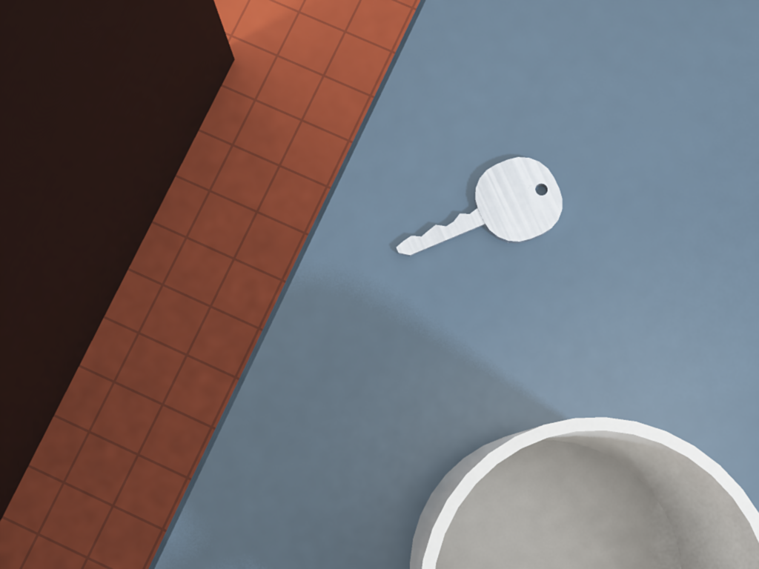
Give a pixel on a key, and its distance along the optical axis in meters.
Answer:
(502, 207), 0.325 meters

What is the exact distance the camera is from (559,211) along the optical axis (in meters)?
0.325

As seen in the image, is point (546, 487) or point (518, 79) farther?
point (518, 79)

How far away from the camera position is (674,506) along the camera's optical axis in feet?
0.959

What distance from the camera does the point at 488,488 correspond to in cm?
30.9

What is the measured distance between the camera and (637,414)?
0.316 meters

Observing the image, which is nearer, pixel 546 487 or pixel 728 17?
pixel 546 487

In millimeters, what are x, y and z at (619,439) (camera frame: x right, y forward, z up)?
(61, 261, -39)

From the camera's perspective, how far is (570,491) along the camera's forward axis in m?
0.308

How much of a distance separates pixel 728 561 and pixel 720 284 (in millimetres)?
96

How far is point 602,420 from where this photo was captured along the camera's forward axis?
0.240 metres

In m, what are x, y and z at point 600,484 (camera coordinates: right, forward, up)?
(0.066, 0.309, -0.060)

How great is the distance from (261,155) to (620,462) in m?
0.820

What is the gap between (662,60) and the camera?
337 millimetres

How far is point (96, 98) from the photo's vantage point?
80.9 centimetres

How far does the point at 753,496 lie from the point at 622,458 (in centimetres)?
4.7

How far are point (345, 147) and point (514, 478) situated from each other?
0.805m

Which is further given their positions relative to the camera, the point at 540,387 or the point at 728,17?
the point at 728,17
